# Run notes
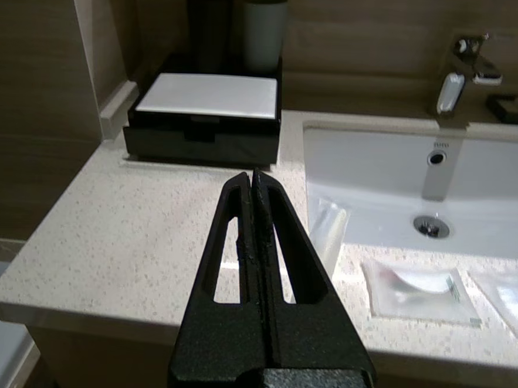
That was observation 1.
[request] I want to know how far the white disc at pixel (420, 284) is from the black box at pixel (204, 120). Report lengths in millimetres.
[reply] about 326 millimeters
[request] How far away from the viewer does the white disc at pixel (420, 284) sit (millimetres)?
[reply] about 384 millimeters
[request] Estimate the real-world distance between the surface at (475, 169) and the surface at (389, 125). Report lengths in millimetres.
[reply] about 175 millimeters
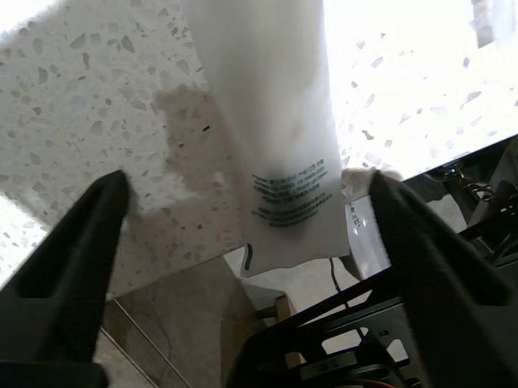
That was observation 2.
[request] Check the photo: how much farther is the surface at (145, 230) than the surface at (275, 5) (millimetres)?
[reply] about 34 millimeters
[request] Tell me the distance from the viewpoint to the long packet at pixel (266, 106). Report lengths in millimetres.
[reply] about 108 millimeters
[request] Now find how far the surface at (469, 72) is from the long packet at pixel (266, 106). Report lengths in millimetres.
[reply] about 60 millimeters
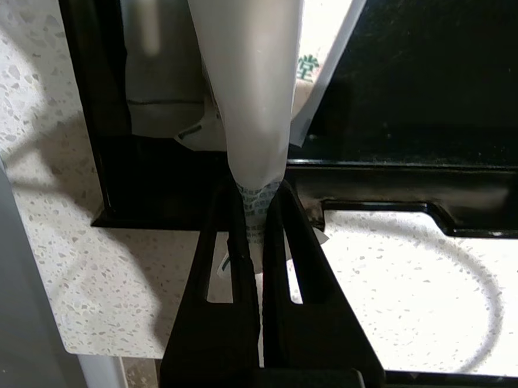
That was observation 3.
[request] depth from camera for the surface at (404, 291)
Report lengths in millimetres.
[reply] about 231 millimeters
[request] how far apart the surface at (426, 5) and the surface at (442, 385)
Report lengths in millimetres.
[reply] about 400 millimeters
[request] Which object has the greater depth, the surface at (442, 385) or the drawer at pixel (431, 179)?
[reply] the surface at (442, 385)
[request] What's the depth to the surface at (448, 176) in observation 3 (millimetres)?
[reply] about 173 millimeters
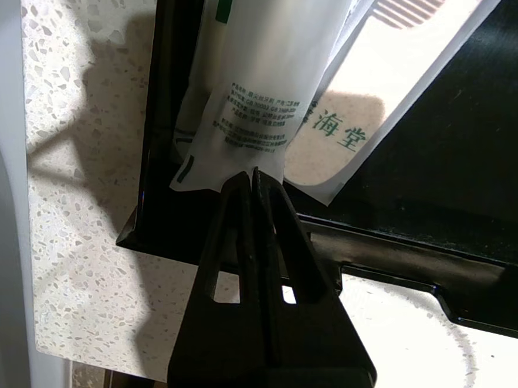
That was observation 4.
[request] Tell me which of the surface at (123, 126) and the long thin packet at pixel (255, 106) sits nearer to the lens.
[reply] the long thin packet at pixel (255, 106)
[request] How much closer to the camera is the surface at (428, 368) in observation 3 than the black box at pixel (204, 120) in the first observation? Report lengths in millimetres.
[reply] 251 millimeters
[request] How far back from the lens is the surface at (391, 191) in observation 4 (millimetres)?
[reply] about 170 millimeters
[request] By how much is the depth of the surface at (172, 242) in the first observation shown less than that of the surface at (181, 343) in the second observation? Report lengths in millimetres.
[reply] 256 millimeters
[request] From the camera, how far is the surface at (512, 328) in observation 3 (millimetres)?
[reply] about 249 millimeters
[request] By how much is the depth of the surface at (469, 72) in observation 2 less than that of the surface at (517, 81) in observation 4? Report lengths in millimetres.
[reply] 28 millimeters
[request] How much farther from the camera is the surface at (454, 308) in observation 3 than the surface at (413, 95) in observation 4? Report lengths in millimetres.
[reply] 95 millimeters
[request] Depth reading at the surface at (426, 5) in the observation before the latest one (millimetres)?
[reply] about 138 millimeters
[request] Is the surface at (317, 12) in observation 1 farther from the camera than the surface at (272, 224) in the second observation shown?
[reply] yep
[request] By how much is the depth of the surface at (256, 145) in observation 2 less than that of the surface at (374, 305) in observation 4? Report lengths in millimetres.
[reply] 105 millimeters
